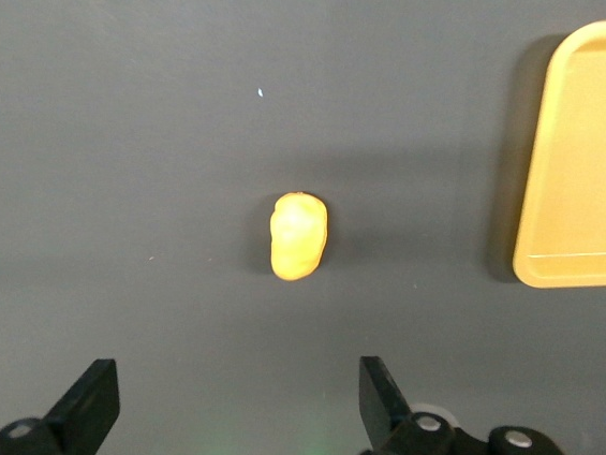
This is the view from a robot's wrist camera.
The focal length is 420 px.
Is the gripper to the left of the potato at (298, 235) in the image? Reply YES or NO.
Answer: YES.
What up/down adjustment of the end effector, in its own frame, centers it on the potato at (298, 235)?
Answer: 1.3 inches up.
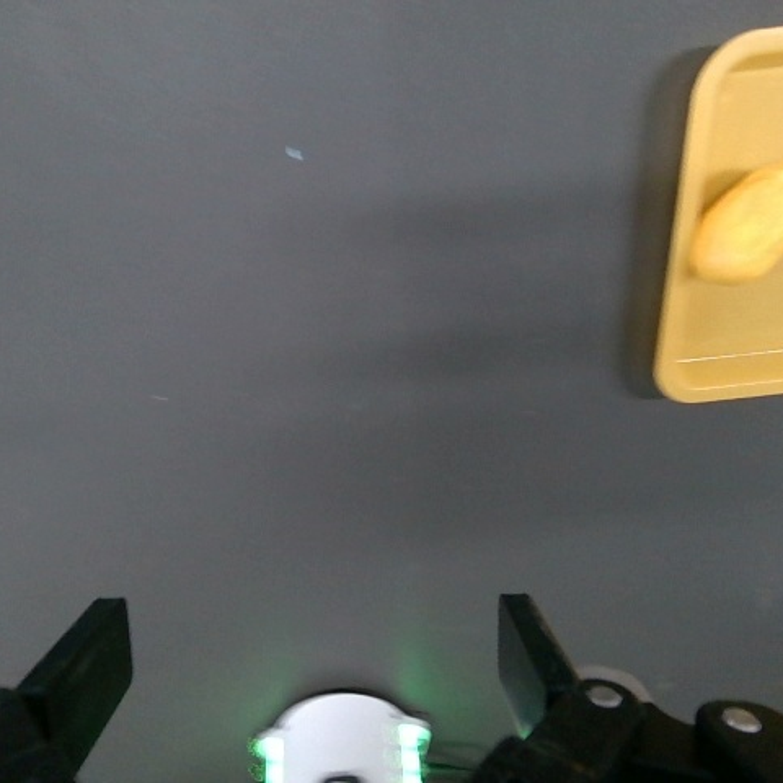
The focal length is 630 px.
Is the gripper to the left of the tray at (669, 351) in the image? Reply YES or NO.
Answer: YES.
What up/down adjustment of the end effector, in its own frame, centers it on the tray at (669, 351)?
Answer: 2.8 inches up.
